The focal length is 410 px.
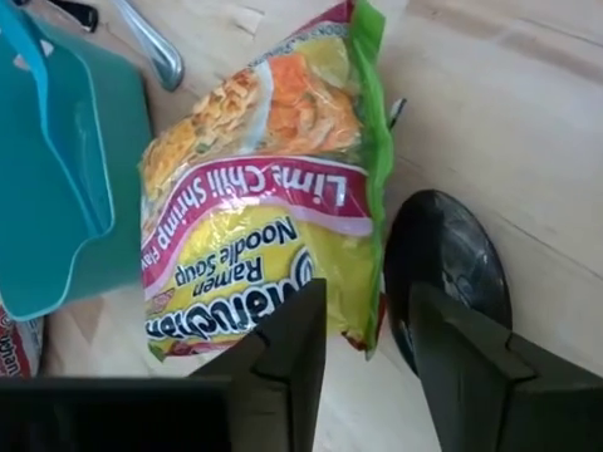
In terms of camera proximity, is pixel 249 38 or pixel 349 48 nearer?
pixel 349 48

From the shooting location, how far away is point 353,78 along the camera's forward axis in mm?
129

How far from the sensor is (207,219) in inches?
5.64

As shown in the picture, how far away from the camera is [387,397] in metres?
0.16

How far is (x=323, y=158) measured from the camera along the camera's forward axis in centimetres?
12.2

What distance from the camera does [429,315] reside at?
0.278 ft

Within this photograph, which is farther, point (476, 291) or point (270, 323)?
point (476, 291)

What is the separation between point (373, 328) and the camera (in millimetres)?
116

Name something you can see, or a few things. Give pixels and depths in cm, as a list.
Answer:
- black utensil (451, 263): 13.5 cm
- packet (264, 215): 13.0 cm

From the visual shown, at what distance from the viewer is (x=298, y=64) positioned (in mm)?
136

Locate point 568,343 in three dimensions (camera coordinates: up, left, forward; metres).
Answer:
(-0.036, -0.082, 0.118)

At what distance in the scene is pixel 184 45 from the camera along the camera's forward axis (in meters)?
0.23

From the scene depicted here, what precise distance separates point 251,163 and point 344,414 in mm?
113

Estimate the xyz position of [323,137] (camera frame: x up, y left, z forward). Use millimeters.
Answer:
(27, -7, 125)

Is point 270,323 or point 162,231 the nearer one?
point 270,323

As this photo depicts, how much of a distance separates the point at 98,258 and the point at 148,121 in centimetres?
9.1

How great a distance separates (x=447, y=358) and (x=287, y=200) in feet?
0.22

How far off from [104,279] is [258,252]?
118 mm
